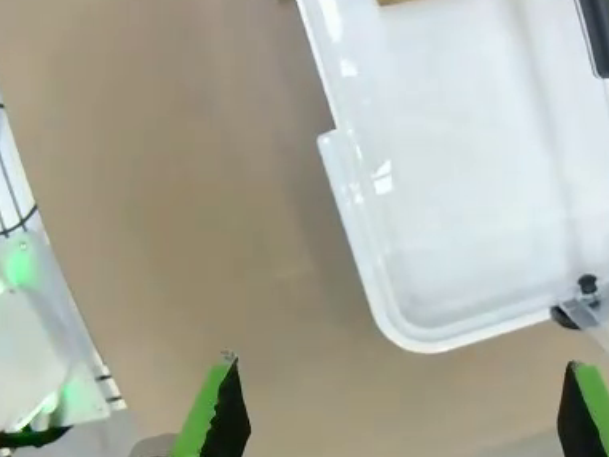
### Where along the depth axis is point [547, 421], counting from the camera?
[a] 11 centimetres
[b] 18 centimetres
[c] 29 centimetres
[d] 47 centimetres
[d] 47 centimetres

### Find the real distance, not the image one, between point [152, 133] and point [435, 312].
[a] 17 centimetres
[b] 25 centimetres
[b] 25 centimetres

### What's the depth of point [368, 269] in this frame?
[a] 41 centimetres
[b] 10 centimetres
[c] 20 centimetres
[a] 41 centimetres

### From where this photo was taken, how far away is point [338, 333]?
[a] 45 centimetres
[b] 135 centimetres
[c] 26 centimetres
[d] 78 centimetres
[a] 45 centimetres

